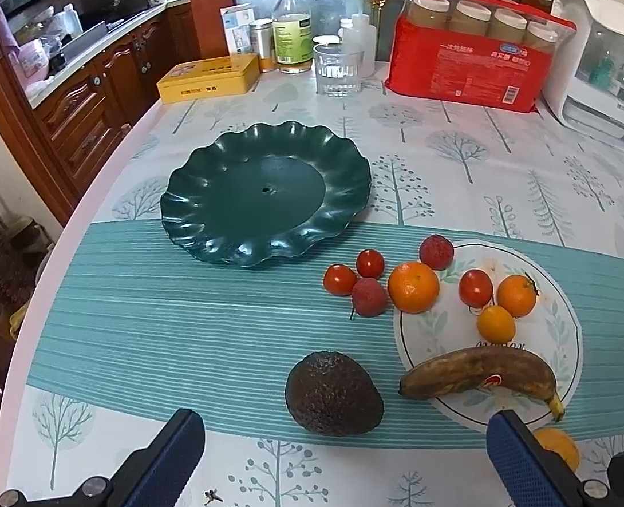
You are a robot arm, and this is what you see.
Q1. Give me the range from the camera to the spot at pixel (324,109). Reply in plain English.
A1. About 537 millimetres.

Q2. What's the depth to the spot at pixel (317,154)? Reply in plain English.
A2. Its depth is about 440 millimetres.

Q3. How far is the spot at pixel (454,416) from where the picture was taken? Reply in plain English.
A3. Looks like 245 millimetres.

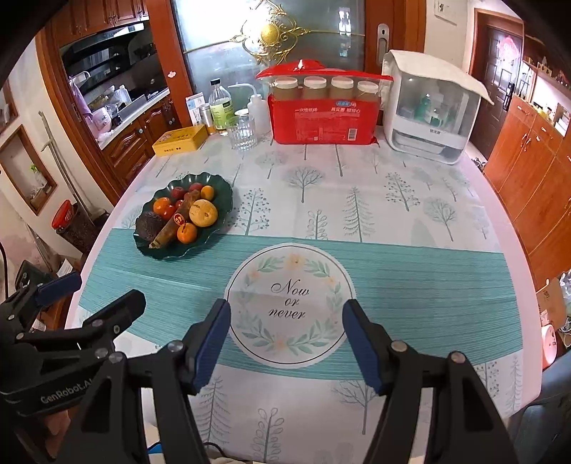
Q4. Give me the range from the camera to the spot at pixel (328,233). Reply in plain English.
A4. About 386 millimetres.

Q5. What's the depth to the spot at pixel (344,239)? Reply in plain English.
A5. Its depth is about 378 millimetres.

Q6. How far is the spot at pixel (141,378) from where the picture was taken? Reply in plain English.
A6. Looks like 63 millimetres.

